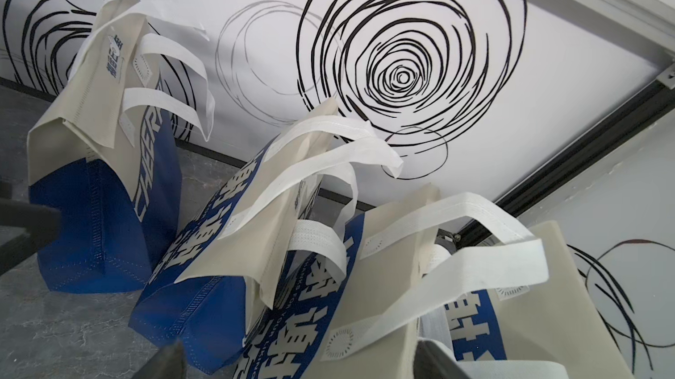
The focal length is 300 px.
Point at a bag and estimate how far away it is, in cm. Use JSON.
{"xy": [206, 296], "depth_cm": 28.8}
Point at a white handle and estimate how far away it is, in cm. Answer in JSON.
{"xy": [367, 150], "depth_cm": 23.9}
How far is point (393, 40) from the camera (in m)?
0.426
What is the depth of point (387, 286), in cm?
21.3
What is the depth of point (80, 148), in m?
0.227
